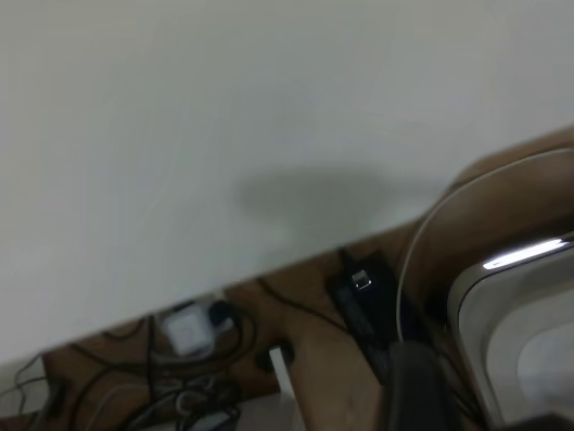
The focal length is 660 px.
[INFO] pixel of the brown floor: [335, 387]
